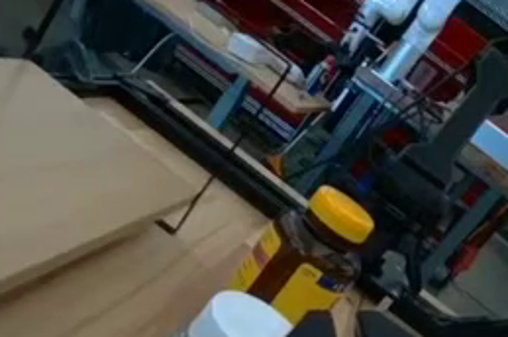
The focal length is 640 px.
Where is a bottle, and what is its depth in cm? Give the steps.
Pixel: (299, 269)
Endpoints: (267, 227), (349, 285)
Apparent span = sqrt((349 - 267)^2 + (285 - 227)^2) = 100 px
Physical span ≈ 7.0 cm
Depth = focal length * physical span / apparent span = 640 * 7.0 / 100 = 44.8 cm
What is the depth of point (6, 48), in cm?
312.5
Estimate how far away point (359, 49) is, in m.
2.539
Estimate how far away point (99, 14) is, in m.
3.336
